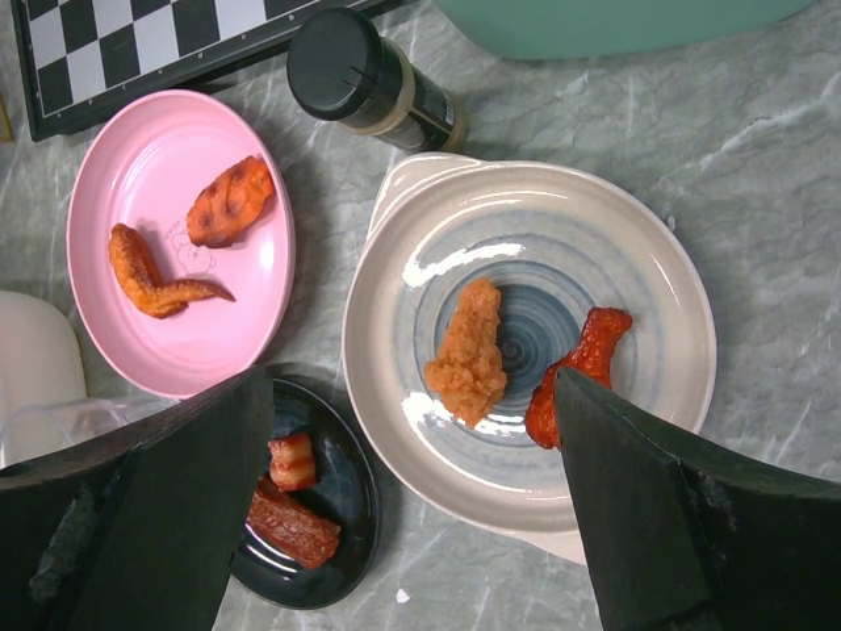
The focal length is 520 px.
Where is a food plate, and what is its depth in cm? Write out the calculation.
Position in the image: (559, 237)
Endpoints: (351, 290), (707, 409)
Apparent size = √((707 − 351)² + (409 − 290)²) = 375 px
True size ≈ 18.4 cm
Distance from the camera = focal length × true size ÷ apparent size = 520 × 18.4 ÷ 375 = 25.5 cm
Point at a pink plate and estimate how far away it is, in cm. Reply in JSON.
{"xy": [167, 145], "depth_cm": 35.3}
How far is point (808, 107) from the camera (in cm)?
22.1
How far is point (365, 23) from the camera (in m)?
0.186
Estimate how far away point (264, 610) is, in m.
0.362
